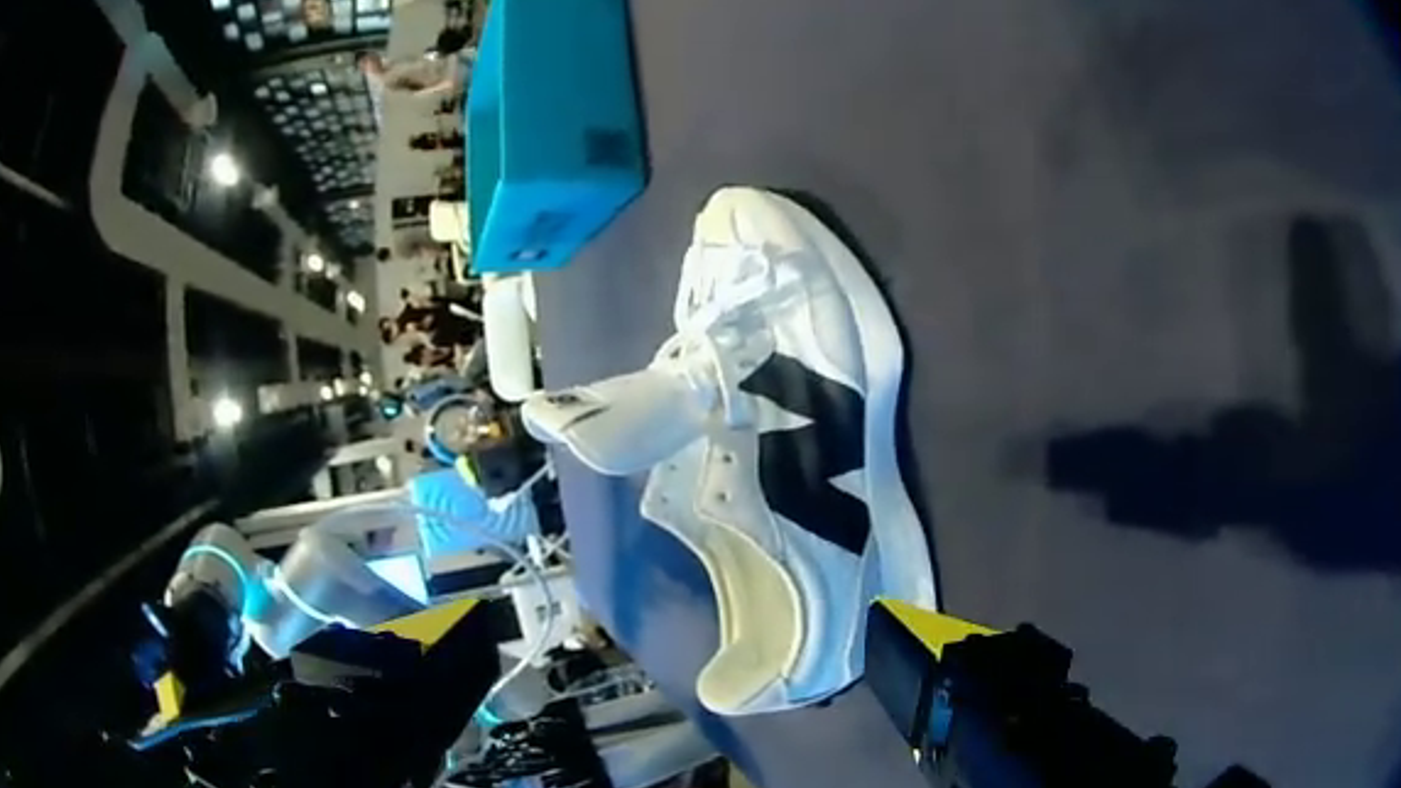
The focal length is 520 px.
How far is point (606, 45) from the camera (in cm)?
43.0
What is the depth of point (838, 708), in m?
0.32
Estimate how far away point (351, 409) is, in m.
6.22
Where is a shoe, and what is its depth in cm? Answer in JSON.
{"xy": [760, 414], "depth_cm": 23.2}
